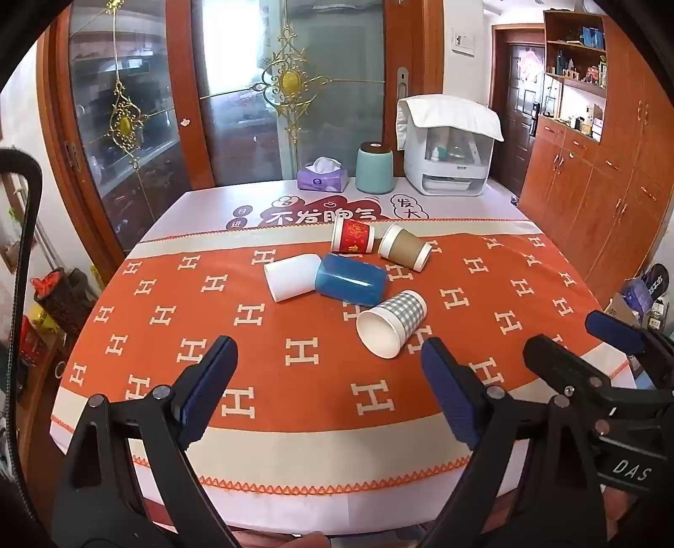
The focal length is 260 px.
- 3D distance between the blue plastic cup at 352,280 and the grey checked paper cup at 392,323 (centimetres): 11
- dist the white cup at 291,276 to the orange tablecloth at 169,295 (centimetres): 26
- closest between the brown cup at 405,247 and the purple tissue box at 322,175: brown cup
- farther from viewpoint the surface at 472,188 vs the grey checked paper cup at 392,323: surface at 472,188
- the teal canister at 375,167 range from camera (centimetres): 67
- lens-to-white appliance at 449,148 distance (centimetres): 64
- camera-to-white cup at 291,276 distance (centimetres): 40
